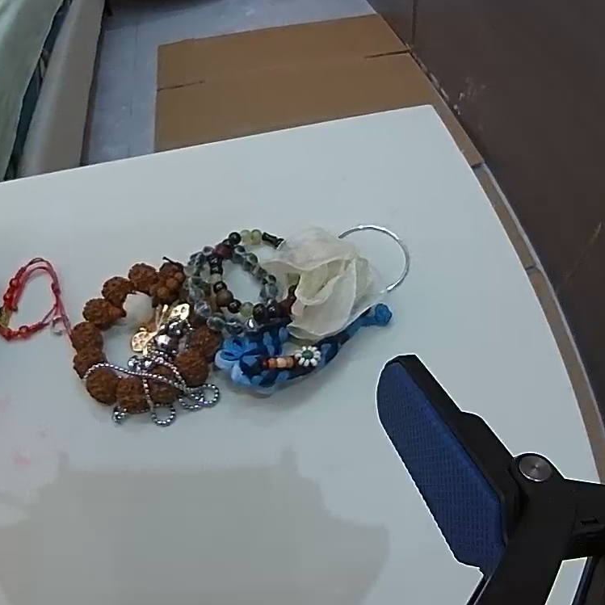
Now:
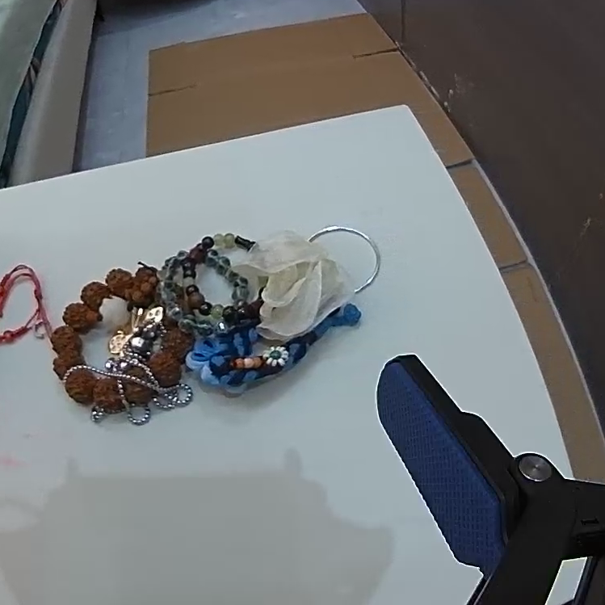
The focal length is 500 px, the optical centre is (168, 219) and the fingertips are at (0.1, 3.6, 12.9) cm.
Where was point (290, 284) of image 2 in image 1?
[322, 282]
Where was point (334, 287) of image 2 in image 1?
[366, 287]
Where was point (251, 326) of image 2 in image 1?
[281, 325]
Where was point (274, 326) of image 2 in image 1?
[306, 325]
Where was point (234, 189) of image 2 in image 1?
[255, 185]
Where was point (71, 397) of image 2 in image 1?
[92, 396]
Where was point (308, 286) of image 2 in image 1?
[343, 284]
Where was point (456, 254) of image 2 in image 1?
[484, 255]
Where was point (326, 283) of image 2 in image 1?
[360, 282]
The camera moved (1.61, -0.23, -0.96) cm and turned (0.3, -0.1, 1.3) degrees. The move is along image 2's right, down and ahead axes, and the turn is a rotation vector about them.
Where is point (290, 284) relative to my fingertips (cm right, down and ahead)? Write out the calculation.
Match in image 1: (322, 282)
Lens distortion: too large to triangulate
Depth ≈ 25.6 cm
Right of the camera ≈ 6.4 cm
Down from the camera ≈ 3.4 cm
Offset = (right, down, depth) - fingertips = (6.4, 3.4, 25.6) - (0.1, 3.6, 12.9) = (6.3, -0.2, 12.7) cm
Between the fingers? no
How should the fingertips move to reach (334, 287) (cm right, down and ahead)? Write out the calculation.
Match in image 1: (366, 287)
Lens distortion: too large to triangulate
Depth ≈ 26.0 cm
Right of the camera ≈ 9.1 cm
Down from the camera ≈ 3.8 cm
Offset = (right, down, depth) - fingertips = (9.1, 3.8, 26.0) - (0.1, 3.6, 12.9) = (9.0, 0.2, 13.1) cm
Between the fingers? no
